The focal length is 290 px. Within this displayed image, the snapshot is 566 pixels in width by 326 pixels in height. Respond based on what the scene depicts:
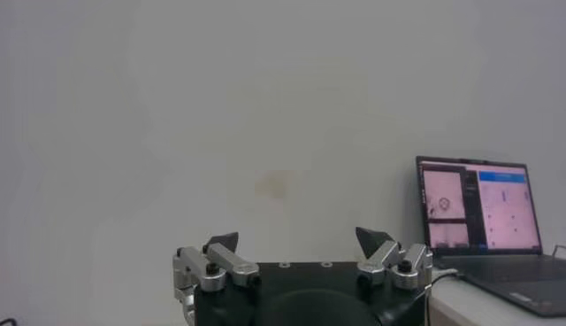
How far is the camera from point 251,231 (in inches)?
27.06

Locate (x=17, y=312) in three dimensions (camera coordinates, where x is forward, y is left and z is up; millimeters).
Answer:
(594, 546, -295)

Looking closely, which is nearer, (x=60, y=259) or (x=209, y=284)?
(x=209, y=284)

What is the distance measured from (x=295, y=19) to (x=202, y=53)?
0.775ft

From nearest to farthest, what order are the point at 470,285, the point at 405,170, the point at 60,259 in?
the point at 470,285 → the point at 60,259 → the point at 405,170

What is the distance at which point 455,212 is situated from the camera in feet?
2.361

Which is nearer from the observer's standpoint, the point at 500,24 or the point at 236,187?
the point at 236,187

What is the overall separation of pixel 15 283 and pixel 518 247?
45.31 inches

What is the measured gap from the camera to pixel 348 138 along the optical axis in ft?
2.397

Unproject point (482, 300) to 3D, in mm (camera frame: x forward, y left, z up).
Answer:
(484, -327, -223)

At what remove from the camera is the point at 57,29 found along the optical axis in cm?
61.4

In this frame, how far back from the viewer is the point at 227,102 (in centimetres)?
67.4

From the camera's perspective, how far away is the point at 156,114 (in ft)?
2.121

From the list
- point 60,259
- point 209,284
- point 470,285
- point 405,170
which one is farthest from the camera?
point 405,170

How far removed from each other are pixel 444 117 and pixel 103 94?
83.5 centimetres

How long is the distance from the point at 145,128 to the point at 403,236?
2.238ft

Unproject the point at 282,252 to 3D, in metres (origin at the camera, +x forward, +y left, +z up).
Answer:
(0.701, 0.009, -0.204)

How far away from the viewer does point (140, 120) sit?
641 mm

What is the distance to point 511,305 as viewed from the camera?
474mm

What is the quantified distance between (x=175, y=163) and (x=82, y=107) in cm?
22.9

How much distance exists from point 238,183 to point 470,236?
576mm

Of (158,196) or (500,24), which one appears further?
(500,24)

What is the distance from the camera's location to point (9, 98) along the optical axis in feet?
1.983
